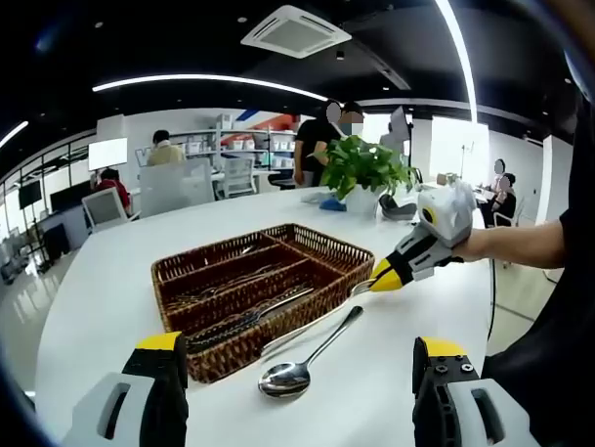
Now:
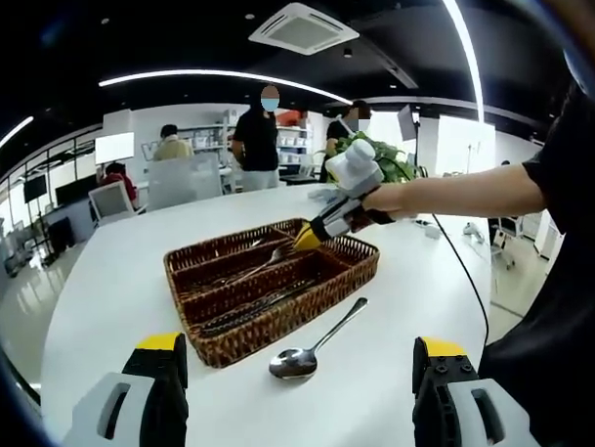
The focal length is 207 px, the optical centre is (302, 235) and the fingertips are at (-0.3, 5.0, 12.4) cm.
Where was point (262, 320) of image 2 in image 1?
[249, 334]
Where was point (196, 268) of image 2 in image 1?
[184, 277]
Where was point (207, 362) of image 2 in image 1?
[195, 377]
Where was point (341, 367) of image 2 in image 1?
[336, 379]
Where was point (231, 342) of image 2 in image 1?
[217, 358]
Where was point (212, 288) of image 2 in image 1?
[200, 298]
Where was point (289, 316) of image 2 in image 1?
[279, 329]
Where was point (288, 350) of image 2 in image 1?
[279, 365]
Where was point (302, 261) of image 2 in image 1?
[293, 269]
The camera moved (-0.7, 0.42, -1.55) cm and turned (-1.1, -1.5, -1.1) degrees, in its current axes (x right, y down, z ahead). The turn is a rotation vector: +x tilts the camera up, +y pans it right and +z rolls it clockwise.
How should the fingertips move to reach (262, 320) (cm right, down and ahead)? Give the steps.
In image 1: (249, 334)
Lens distortion: too large to triangulate
Depth by eye ≈ 21.1 cm
Right of the camera ≈ -4.4 cm
Down from the camera ≈ 9.3 cm
Offset = (right, down, depth) - fingertips = (-4.4, 9.3, 21.1) - (-0.3, 5.0, 12.4) = (-4.1, 4.3, 8.7) cm
If I closed now, would that point be between the fingertips? no
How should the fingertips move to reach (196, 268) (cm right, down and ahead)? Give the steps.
In image 1: (184, 277)
Lens distortion: too large to triangulate
Depth by eye ≈ 31.3 cm
Right of the camera ≈ -17.8 cm
Down from the camera ≈ 5.5 cm
Offset = (right, down, depth) - fingertips = (-17.8, 5.5, 31.3) - (-0.3, 5.0, 12.4) = (-17.5, 0.5, 18.9) cm
If I closed now, would that point be between the fingertips? no
